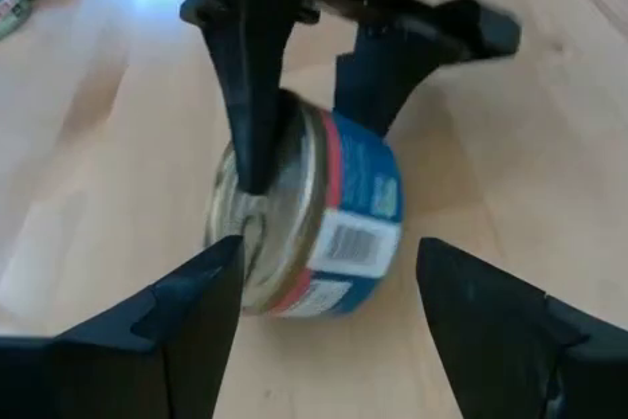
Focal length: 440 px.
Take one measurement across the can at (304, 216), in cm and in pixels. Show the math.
Actual size ~ 7.2 cm
Edge pixels: (295, 316), (314, 107)
Apparent size = sqrt((314 - 295)**2 + (316 - 107)**2) = 210 px
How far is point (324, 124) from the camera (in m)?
0.147
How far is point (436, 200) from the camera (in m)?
0.203
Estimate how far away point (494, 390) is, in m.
0.074
